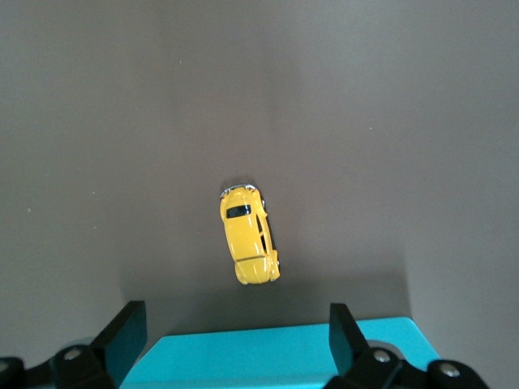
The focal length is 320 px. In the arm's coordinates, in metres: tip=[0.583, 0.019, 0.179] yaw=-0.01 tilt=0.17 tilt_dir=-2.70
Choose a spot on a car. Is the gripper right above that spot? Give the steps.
Car: at (249, 237)
Spot straight below the gripper: (275, 219)
Offset right in the image: about -0.023 m
Offset up in the image: about -0.011 m
Image right, in the arm's axes = (cos(yaw), sin(yaw)) = (cos(-0.01), sin(-0.01)) = (1.000, -0.010)
Image up, in the arm's axes = (-sin(yaw), cos(yaw)) = (0.010, 1.000)
Move = offset right * image right + offset up * image up = -0.023 * (1.000, -0.010) + (-0.011) * (0.010, 1.000) = (-0.023, -0.011) m
Goal = tip + move = (0.583, 0.019) + (-0.023, -0.011) = (0.560, 0.008) m
Distance to move = sqrt((-0.023)^2 + (-0.011)^2) = 0.025 m
Lined up (within 0.02 m)? 0.025 >= 0.02, so no
